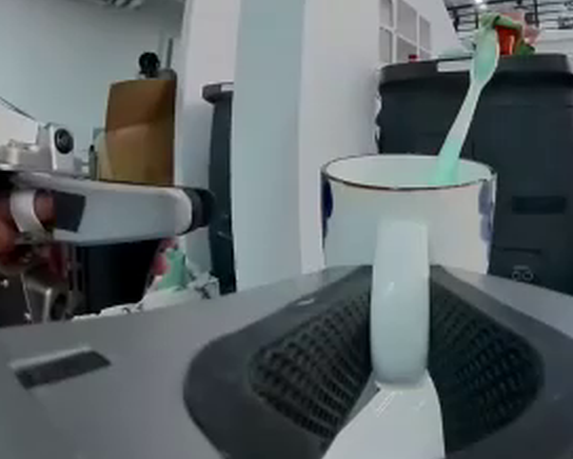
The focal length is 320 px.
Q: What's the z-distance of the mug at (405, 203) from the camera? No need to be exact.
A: Around 11 cm.
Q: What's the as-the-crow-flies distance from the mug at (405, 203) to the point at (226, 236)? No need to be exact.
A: Around 121 cm.
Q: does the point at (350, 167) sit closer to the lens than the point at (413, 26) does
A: Yes.
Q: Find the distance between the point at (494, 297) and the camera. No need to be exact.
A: Around 8 cm.
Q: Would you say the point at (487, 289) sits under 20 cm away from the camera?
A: Yes.
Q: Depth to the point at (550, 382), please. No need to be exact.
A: Around 5 cm.
